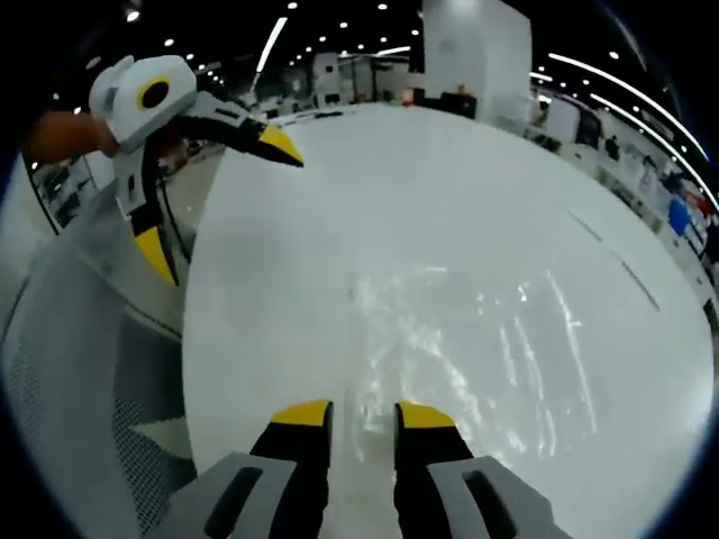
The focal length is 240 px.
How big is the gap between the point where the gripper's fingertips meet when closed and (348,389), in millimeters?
26

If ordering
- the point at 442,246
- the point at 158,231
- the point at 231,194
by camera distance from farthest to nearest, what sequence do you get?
the point at 231,194 > the point at 442,246 > the point at 158,231

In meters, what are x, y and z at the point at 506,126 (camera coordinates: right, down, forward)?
(1.528, -1.676, 1.713)

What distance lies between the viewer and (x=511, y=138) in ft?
2.205

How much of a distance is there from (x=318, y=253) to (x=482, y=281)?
6.23 inches

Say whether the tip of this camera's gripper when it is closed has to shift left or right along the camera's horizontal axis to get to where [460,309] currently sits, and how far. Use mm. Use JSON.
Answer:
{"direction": "right", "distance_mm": 68}

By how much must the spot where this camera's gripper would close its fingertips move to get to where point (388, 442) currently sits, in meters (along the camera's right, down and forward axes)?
(0.005, 0.037, -0.010)

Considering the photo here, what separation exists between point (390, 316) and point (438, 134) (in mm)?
667

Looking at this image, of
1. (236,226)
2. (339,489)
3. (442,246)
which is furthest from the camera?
(236,226)

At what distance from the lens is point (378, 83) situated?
3454 mm

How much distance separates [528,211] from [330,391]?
1.160 ft

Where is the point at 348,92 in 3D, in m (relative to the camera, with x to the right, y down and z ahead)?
(-0.223, -3.847, 3.561)

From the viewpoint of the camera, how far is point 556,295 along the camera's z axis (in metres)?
0.177

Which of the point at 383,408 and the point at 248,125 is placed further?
the point at 248,125

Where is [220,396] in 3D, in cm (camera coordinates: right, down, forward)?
(-10.0, 8.0, 13.6)

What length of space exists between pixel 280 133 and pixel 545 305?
0.934 ft

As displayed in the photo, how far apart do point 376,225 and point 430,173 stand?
0.188 meters

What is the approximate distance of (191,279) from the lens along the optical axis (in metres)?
0.219

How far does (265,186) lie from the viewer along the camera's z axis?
1.179 ft

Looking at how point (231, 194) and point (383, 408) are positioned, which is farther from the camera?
point (231, 194)

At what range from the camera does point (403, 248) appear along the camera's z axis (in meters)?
0.228

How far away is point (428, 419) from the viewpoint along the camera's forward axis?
0.267 ft

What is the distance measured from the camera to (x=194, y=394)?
5.32 inches

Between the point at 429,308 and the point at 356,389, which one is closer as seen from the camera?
the point at 356,389

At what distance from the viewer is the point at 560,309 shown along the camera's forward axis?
0.546 ft

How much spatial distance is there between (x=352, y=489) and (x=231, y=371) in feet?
0.382

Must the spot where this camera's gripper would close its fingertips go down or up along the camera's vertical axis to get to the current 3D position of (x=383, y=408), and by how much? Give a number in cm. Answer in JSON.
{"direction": "down", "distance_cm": 2.0}
